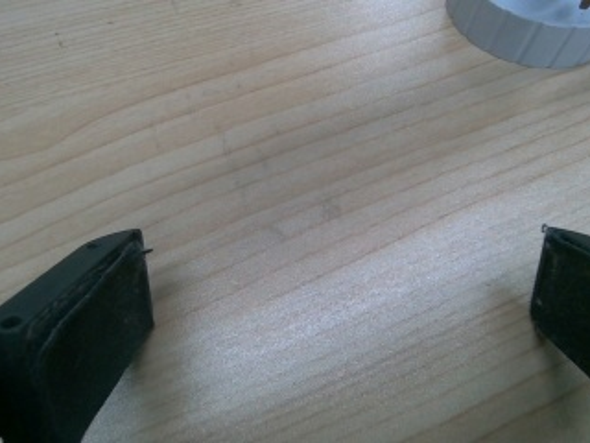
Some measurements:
The spot at pixel (76,353) has a depth from the camera of 6.4cm.
The spot at pixel (6,419) sits 5.7cm from the camera.
The camera sees the spot at pixel (445,176) at a depth of 11.4cm.
The spot at pixel (572,58) lies at roughly 12.9cm from the camera.
The spot at pixel (454,176) lies at roughly 11.4cm from the camera.
